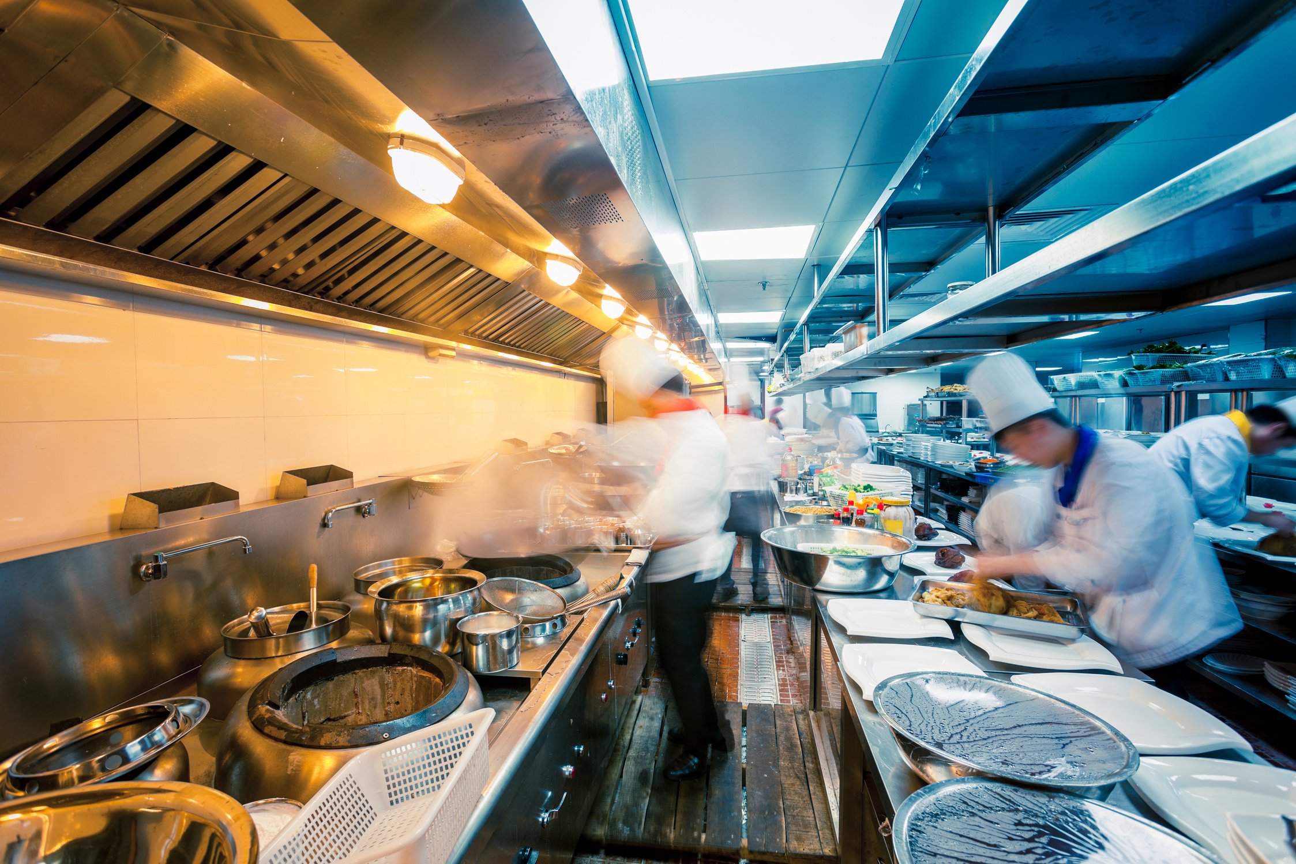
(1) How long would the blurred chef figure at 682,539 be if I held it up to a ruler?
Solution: ~171 cm
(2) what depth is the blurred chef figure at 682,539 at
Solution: ~232 cm
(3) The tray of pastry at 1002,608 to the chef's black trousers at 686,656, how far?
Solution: ~108 cm
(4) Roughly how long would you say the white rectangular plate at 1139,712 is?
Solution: ~45 cm
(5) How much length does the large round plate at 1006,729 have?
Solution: ~46 cm
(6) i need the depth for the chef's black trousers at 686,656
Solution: ~216 cm
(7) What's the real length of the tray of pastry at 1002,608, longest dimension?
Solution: ~45 cm
